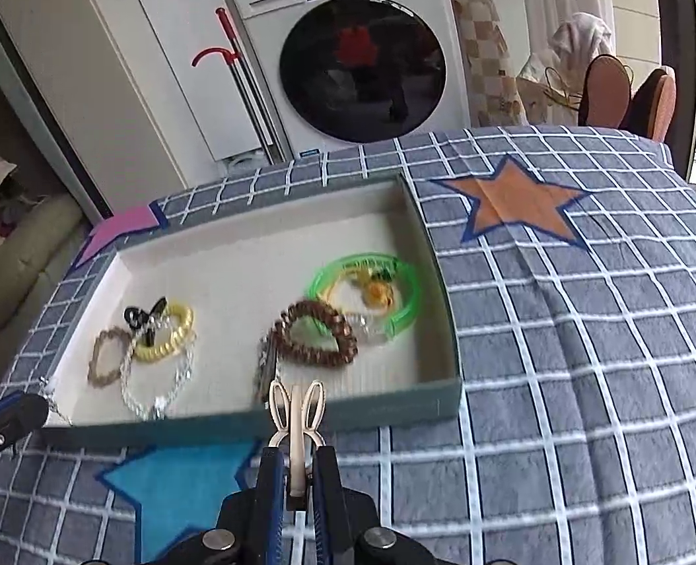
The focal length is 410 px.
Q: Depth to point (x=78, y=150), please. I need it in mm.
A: 925 mm
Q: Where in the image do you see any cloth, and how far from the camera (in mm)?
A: (x=601, y=435), 175 mm
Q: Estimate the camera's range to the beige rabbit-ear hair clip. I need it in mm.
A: 128 mm
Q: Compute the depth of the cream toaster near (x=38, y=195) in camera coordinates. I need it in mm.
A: I'd need a view that shows the cream toaster, and this one doesn't.
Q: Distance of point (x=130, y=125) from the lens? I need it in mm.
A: 912 mm
